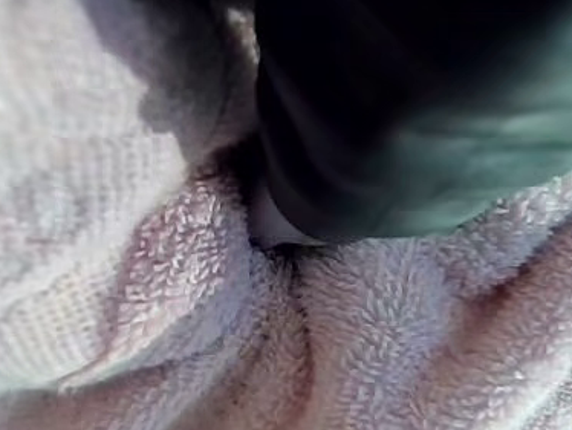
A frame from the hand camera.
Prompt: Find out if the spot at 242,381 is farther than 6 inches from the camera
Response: No

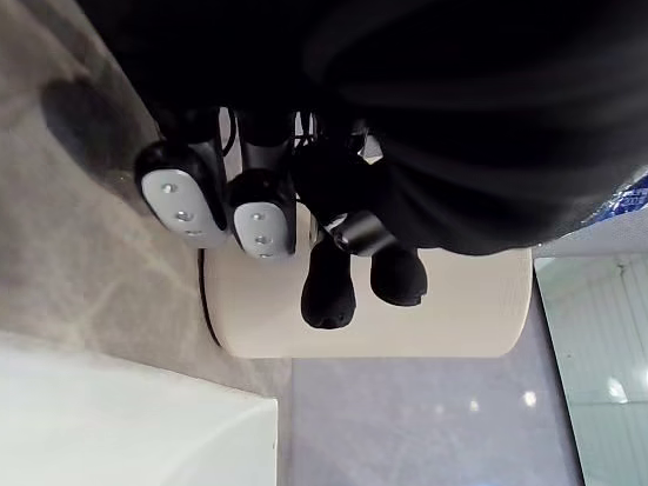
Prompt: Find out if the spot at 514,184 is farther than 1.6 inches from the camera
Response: Yes

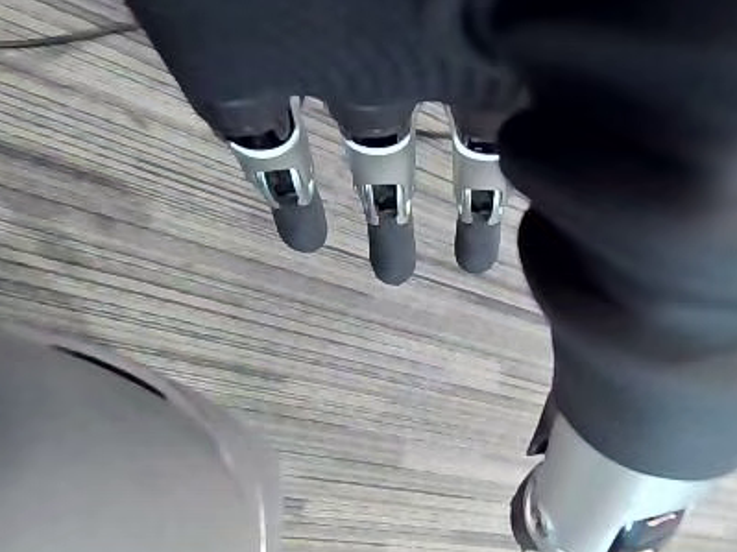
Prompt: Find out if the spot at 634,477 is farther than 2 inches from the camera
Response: Yes

